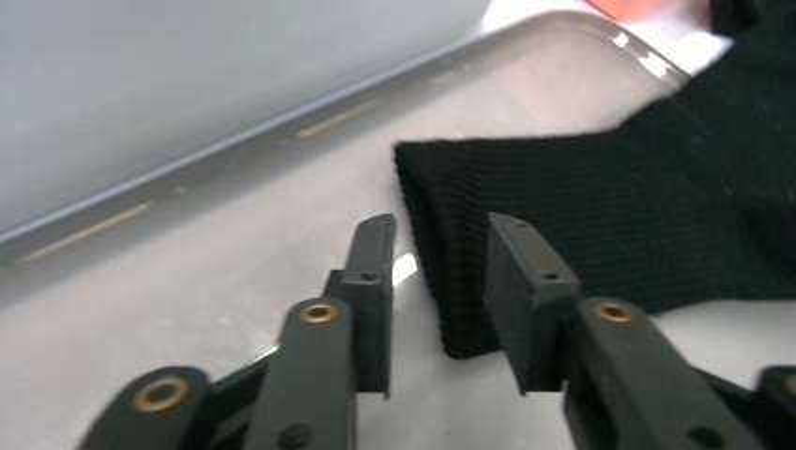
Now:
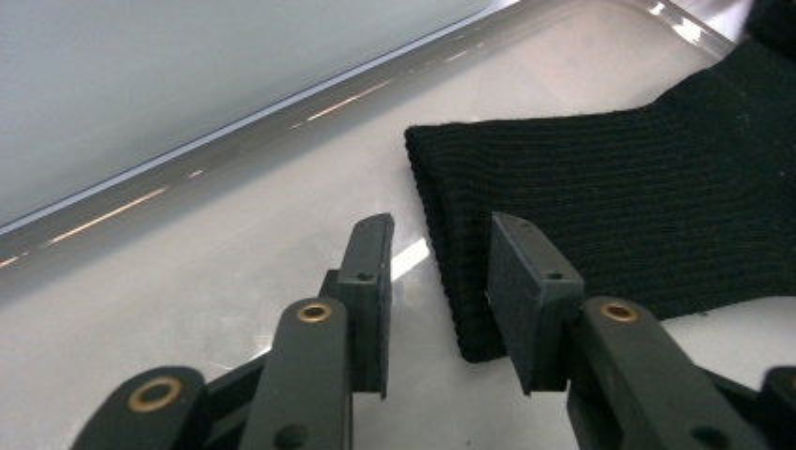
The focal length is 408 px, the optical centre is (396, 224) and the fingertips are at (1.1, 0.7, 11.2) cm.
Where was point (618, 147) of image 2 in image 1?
[586, 165]
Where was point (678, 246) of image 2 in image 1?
[638, 255]
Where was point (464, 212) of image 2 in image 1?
[454, 217]
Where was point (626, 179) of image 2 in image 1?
[592, 194]
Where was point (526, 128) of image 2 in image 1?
[504, 146]
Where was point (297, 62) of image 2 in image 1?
[290, 82]
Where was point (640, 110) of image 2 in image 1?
[606, 132]
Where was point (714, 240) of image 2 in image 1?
[669, 250]
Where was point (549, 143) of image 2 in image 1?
[524, 160]
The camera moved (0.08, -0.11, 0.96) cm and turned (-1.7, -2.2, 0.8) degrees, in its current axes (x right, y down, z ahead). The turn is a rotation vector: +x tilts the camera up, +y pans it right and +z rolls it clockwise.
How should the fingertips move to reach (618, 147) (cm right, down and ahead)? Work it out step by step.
In image 1: (586, 165)
Lens distortion: small
Without the rotation = (586, 165) rotated by (1.7, 2.2, -0.8) degrees = (605, 149)
Disparity in x = 605 - 618 = -13 px
Pixels from centre = 605 - 396 = 209 px
Depth = (focal length * move right - pixels from centre * move ahead) / disparity = (408 * 0.08 - 209 * 0.96) / (-13) = (32.64 - 200.64) / (-13) = -168 / (-13) = 12.9 cm
Right of the camera = (x - centre x) * depth / focal length = (618 - 396) * 12.9 / 408 = 7.0 cm
Down from the camera = (y - centre y) * depth / focal length = (147 - 224) * 12.9 / 408 = -2.4 cm
Offset = (right, down, depth) - fingertips = (7.0, -2.4, 12.9) - (1.1, 0.7, 11.2) = (5.9, -3.1, 1.7) cm
Between the fingers? no
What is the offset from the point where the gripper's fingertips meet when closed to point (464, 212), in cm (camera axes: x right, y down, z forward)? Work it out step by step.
In image 1: (454, 217)
Lens distortion: small
Without the rotation = (454, 217) rotated by (1.7, 2.2, -0.8) degrees = (470, 204)
Disparity in y = 204 - 212 = -8 px, too small to triangulate
Depth ~ 10.5 cm
Right of the camera = (x - centre x) * depth / focal length = (464 - 396) * 10.5 / 408 = 1.8 cm
Down from the camera = (y - centre y) * depth / focal length = (212 - 224) * 10.5 / 408 = -0.3 cm
Offset = (right, down, depth) - fingertips = (1.8, -0.3, 10.5) - (1.1, 0.7, 11.2) = (0.7, -1.0, -0.7) cm
Between the fingers? maybe
